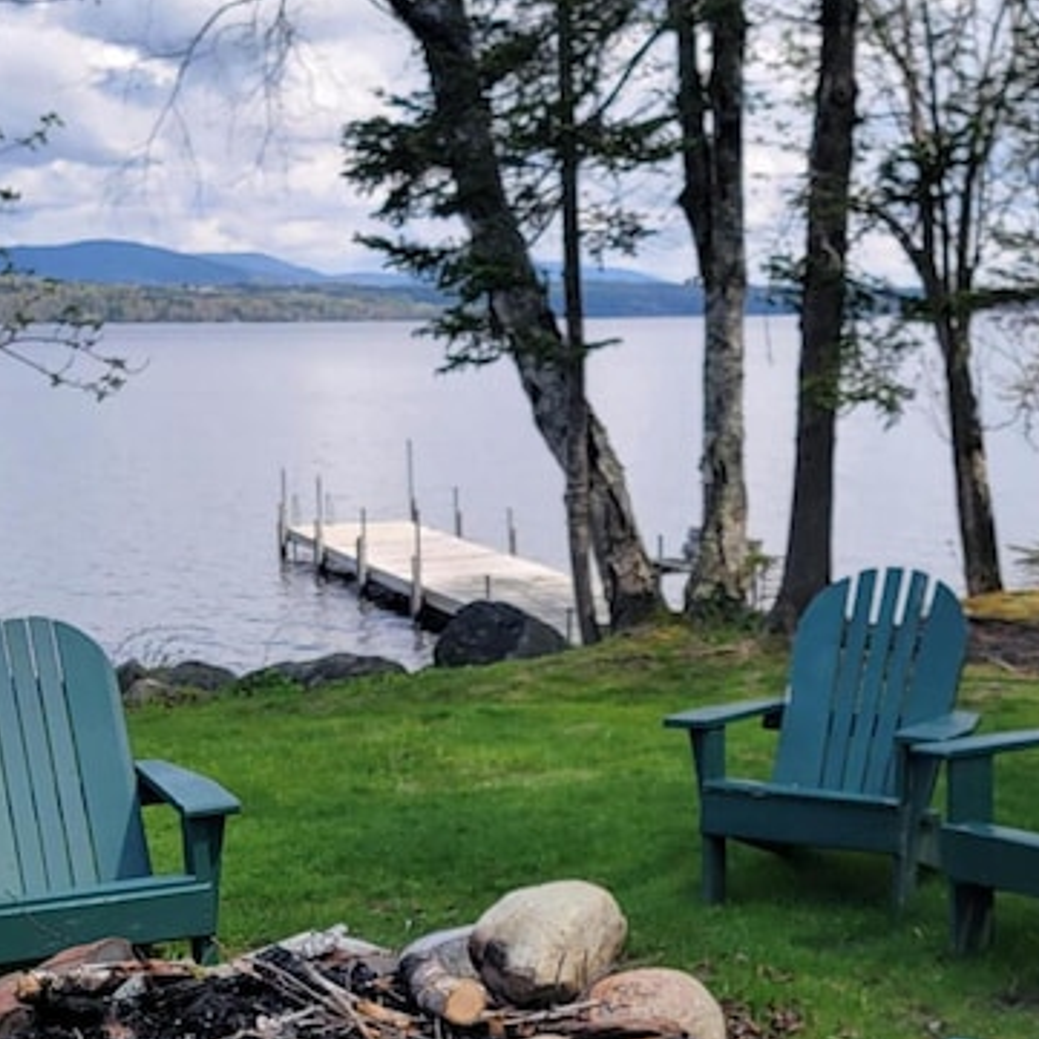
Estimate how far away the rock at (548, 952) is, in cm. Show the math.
Endpoints: (468, 944), (625, 944)
Physical size: about 34.1 cm
Size in the image = 625 - 468 = 157 px
Focal length: about 1790 px
Depth = focal length * physical size / size in the image = 1790 * 34.1 / 157 = 388.8 cm
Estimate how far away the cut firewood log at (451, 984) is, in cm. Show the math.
Endpoints: (438, 931), (466, 1029)
Physical size: about 22.0 cm
Size in the image = sqrt((466 - 438)^2 + (1029 - 931)^2) = 102 px
Depth = focal length * physical size / size in the image = 1790 * 22.0 / 102 = 386.1 cm
